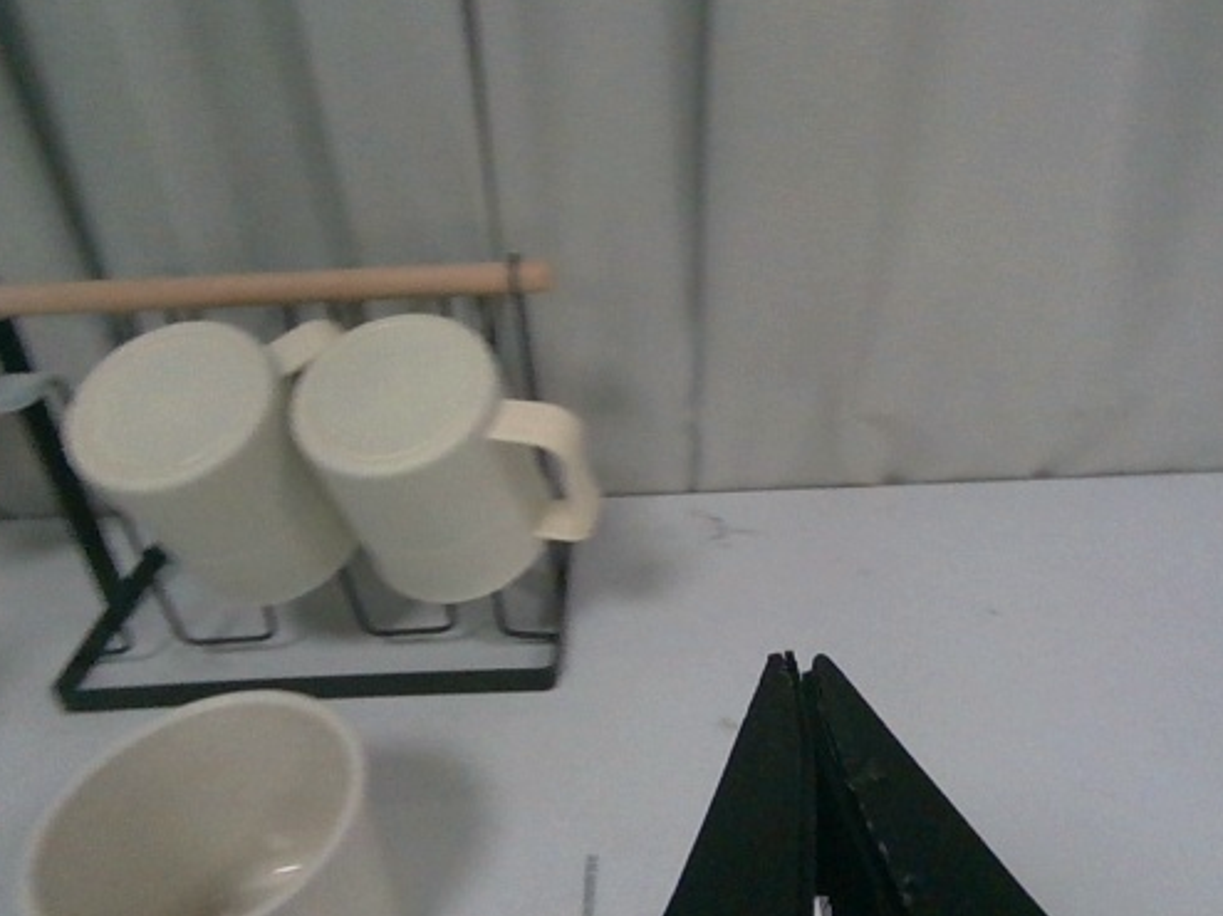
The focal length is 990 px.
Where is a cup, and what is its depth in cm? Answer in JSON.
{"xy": [412, 434], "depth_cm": 33.2}
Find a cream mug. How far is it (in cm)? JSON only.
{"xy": [174, 427], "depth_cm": 33.3}
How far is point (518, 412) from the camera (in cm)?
34.7
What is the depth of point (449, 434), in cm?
33.1
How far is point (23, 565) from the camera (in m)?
0.521
